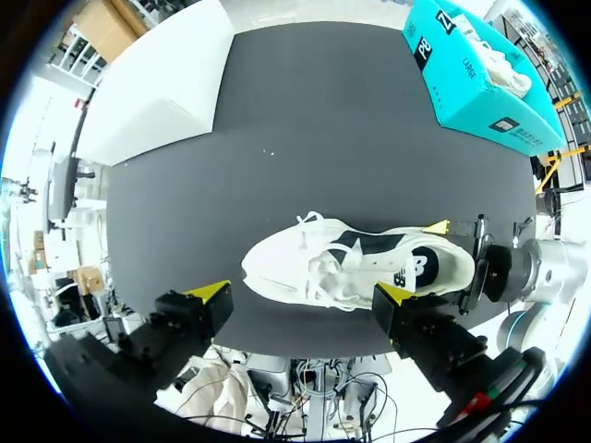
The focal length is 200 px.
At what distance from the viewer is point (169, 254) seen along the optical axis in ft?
1.01

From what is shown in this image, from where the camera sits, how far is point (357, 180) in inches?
10.65

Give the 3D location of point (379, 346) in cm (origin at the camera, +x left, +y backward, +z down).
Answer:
(-14.1, -26.5, 22.7)

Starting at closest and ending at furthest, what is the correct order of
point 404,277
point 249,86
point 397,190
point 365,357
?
point 404,277, point 397,190, point 249,86, point 365,357

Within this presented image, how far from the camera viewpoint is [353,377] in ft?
2.29

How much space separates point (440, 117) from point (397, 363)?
1.47 metres

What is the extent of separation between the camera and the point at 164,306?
6.1cm

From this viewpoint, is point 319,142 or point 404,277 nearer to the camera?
point 404,277

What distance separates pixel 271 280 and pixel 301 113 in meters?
0.25

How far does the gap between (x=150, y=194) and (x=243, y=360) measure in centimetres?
133.4

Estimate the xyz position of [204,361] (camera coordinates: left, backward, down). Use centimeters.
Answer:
(77.2, -111.7, 117.1)

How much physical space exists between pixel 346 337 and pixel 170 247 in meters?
0.35

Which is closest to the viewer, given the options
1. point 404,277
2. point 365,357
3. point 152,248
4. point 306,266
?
point 404,277

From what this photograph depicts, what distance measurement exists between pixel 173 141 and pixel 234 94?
147 millimetres

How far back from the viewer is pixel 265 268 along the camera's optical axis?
223 mm

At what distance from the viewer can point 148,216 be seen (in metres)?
0.32

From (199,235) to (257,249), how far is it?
0.13 m

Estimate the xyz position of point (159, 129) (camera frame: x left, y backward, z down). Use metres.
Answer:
(0.231, -0.235, -0.145)

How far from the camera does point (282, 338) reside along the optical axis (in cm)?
28.4

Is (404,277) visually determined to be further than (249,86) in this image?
No

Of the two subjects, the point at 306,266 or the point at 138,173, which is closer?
the point at 306,266

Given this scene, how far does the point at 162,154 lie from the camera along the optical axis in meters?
0.31

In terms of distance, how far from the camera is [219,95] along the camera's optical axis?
0.974 ft
